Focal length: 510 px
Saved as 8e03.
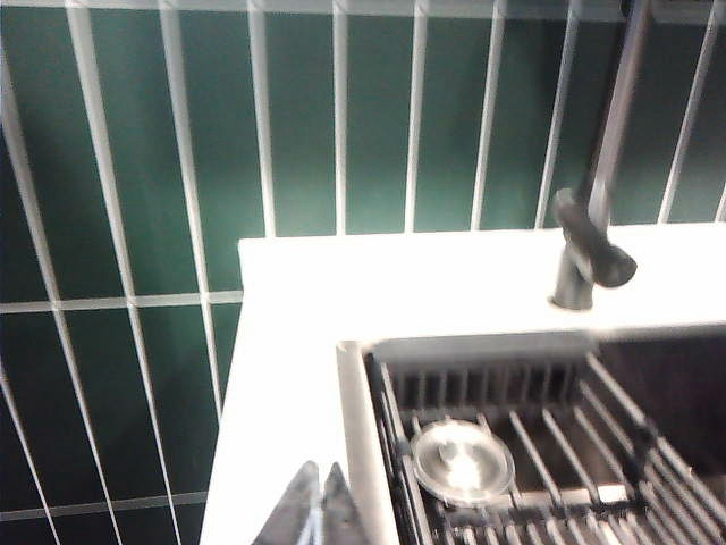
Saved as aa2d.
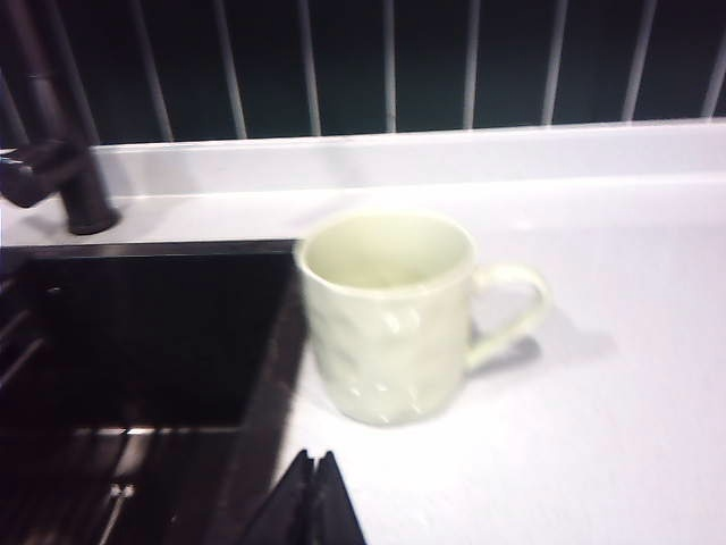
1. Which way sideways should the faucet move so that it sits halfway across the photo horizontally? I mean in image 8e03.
left
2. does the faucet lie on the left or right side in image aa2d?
left
